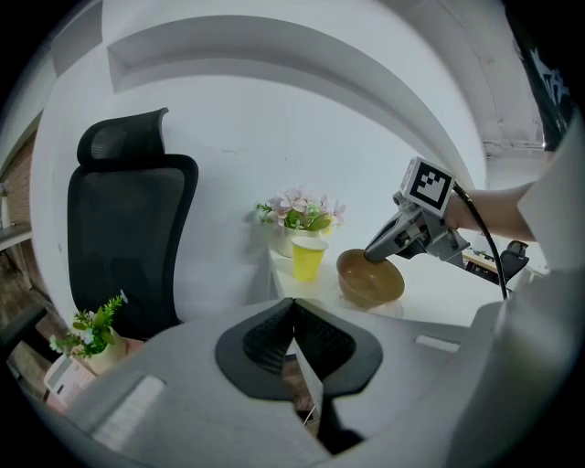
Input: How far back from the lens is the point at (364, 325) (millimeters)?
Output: 63 millimeters
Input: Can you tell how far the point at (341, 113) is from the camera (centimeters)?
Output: 42.5 centimeters
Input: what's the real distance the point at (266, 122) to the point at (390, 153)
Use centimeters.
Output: 58.1 centimeters
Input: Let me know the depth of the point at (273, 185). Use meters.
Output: 0.425 meters
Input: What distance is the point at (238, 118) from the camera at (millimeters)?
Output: 343 millimeters
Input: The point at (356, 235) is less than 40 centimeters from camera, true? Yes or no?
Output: no
